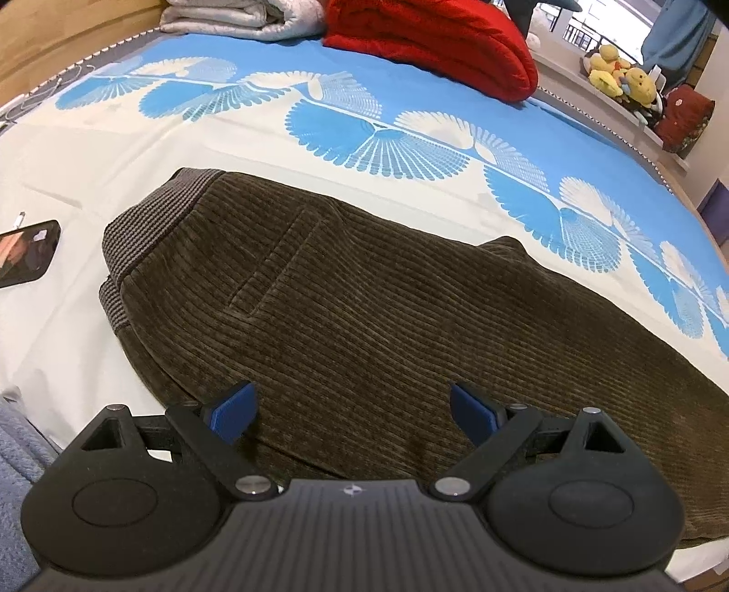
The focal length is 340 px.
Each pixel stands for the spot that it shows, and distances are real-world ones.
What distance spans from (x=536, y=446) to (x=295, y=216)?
226 millimetres

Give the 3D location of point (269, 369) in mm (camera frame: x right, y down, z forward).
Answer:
(-51, 39, 193)

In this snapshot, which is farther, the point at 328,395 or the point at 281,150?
the point at 281,150

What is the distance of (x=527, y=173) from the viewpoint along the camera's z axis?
1.565 feet

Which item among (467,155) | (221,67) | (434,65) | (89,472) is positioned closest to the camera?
(89,472)

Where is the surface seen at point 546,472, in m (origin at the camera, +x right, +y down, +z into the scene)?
(0.041, 0.036, 0.057)

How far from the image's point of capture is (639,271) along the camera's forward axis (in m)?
0.410

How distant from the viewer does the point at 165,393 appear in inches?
7.00

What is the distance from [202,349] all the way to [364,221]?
17.0 centimetres

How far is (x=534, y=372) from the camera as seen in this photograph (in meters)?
0.248

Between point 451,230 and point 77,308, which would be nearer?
point 77,308

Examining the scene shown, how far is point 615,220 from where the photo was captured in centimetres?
48.4

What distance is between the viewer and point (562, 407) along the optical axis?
23.7cm

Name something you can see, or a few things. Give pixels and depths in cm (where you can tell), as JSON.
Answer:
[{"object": "white-and-blue bedsheet", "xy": [410, 114], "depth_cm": 50.4}, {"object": "phone", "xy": [25, 253]}, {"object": "brown corduroy pants", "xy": [364, 295], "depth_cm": 25.5}]

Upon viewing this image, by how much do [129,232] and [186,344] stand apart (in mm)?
91

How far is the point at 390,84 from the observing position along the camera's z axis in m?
0.578

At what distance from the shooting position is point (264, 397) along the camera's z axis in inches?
7.20

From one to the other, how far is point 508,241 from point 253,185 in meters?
0.245
